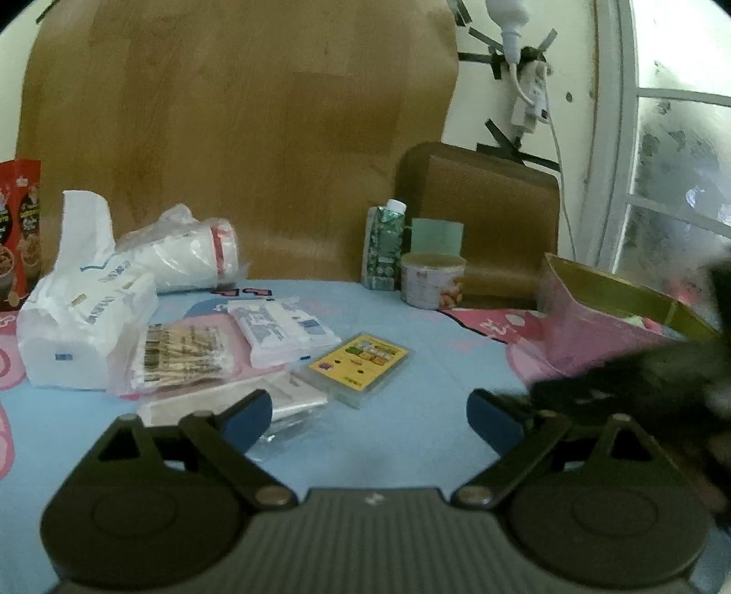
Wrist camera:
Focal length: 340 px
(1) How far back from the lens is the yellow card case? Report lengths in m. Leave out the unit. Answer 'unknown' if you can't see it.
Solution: 0.253
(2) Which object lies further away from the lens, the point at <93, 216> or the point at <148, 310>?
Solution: point at <148, 310>
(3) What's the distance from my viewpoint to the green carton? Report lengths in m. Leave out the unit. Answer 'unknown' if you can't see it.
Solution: 0.474
